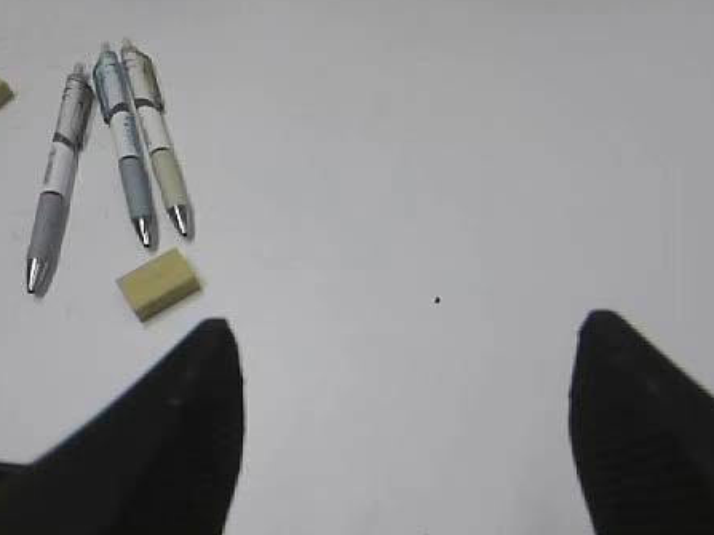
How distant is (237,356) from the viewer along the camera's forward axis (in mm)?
116

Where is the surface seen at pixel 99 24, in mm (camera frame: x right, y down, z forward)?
(-146, -139, 454)

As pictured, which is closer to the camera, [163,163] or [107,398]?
[107,398]

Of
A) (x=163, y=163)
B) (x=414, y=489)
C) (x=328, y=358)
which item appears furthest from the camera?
(x=163, y=163)

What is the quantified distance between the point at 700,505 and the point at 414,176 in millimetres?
316

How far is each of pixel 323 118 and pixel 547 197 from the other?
12.4 centimetres

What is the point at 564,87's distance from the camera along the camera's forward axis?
408mm

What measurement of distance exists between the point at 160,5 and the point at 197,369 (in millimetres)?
405

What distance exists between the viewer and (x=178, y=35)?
0.446m

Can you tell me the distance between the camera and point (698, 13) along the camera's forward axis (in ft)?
1.401

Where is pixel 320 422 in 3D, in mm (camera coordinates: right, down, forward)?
(-15, 63, 328)

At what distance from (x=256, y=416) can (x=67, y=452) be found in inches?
9.87

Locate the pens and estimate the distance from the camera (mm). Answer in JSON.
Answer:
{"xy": [126, 155], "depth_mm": 398}

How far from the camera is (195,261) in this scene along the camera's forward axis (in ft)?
1.218

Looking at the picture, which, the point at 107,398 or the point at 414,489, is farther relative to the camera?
the point at 107,398

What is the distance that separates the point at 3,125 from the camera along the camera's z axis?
0.420m

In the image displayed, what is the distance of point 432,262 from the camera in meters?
0.360

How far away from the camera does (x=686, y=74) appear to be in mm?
405
